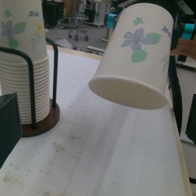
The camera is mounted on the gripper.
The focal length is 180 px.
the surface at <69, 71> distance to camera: 0.49 meters.
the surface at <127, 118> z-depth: 0.34 meters.
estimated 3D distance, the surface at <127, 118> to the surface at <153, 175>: 0.12 meters.
